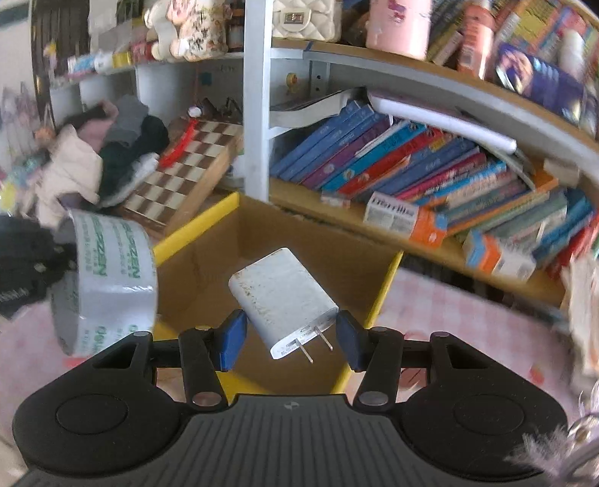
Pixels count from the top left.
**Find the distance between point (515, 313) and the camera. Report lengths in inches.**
Approximately 15.5 in.

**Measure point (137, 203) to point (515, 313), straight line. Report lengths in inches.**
Approximately 28.8 in.

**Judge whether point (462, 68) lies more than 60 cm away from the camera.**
No.

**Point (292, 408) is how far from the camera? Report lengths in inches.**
Approximately 2.0 in.

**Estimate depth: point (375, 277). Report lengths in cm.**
Approximately 34.2 cm.

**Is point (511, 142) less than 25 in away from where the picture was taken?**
Yes.

